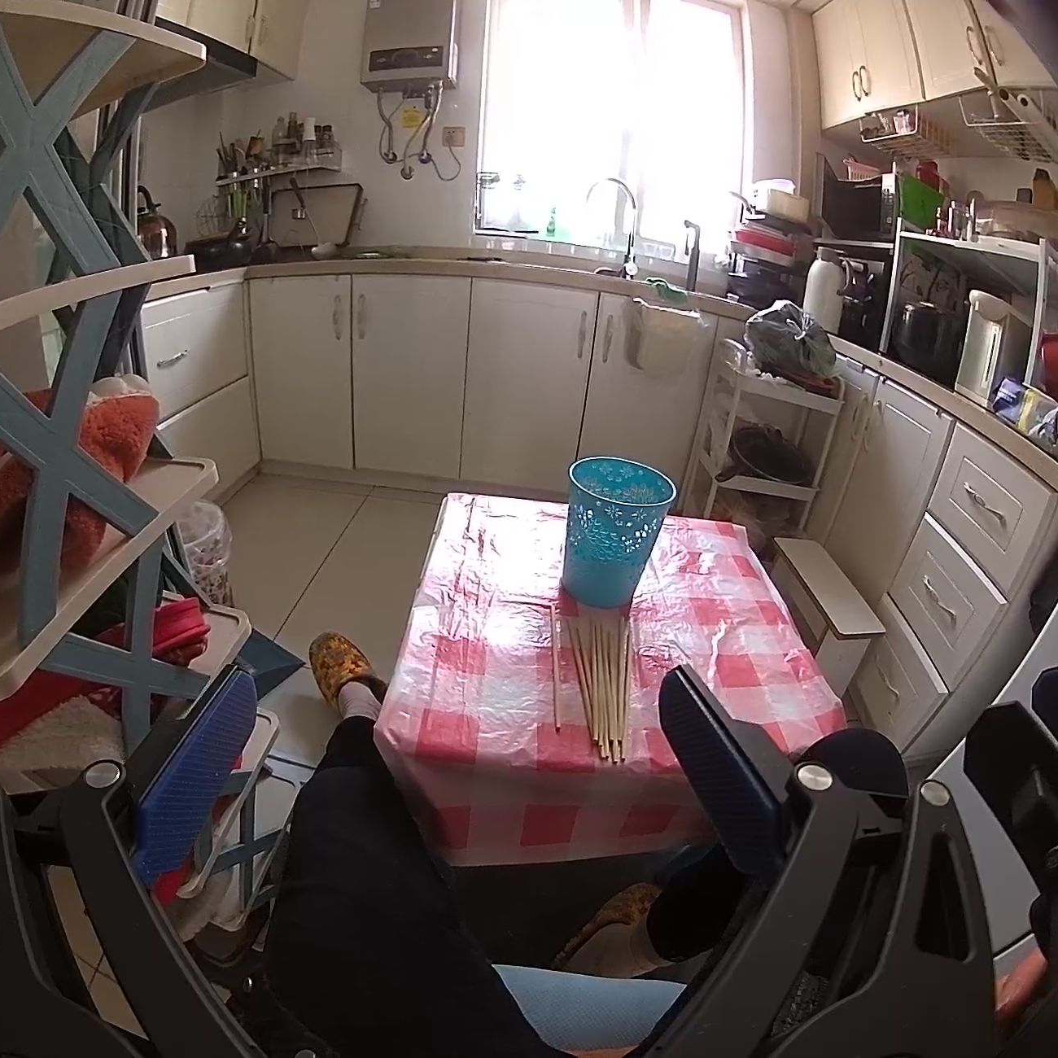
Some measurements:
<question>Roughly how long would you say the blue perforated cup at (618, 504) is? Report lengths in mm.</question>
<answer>Approximately 195mm.</answer>
